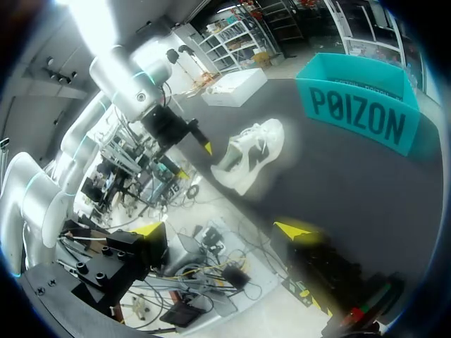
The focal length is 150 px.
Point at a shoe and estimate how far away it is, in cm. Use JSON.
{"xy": [254, 148], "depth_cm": 40.0}
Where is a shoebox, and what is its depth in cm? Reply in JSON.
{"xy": [235, 87], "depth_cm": 69.9}
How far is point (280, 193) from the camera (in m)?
0.37
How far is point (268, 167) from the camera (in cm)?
43.5
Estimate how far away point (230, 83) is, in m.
0.79
